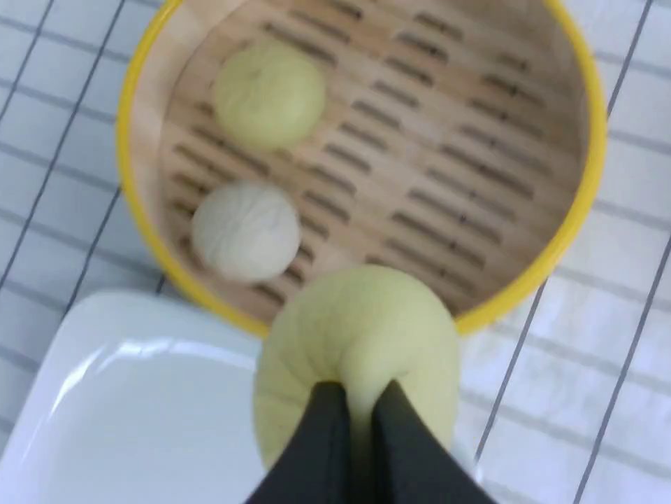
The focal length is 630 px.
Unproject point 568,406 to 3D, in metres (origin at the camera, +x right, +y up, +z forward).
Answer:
(0.114, -0.076, 0.312)

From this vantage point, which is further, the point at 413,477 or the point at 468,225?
the point at 468,225

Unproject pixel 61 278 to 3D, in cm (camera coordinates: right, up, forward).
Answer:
(-16.5, -1.6, 38.3)

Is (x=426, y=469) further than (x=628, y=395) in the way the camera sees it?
No

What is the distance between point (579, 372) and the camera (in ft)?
1.03

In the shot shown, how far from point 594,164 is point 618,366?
10.9cm

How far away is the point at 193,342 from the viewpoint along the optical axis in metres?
0.33

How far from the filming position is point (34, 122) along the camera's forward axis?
16.07 inches

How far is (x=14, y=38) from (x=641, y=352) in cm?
42.5

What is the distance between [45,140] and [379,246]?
0.24 metres

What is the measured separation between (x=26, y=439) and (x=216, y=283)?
150 millimetres

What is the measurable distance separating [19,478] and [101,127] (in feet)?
0.69

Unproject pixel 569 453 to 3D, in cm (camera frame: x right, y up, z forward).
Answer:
(11.3, -9.8, 30.8)

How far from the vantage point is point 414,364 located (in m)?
0.12

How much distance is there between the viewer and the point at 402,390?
11.1 cm

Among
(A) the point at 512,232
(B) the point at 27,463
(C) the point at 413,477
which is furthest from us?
(B) the point at 27,463

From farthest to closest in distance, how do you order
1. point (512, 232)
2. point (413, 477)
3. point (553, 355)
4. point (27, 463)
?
point (27, 463) > point (553, 355) > point (512, 232) > point (413, 477)

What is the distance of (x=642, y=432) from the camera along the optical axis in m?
0.30

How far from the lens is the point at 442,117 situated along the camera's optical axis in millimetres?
318

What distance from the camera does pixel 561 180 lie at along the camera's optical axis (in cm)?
29.1

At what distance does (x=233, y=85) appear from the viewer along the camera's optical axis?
12.49 inches

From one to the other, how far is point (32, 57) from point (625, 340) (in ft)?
1.29

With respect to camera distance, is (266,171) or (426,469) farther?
(266,171)
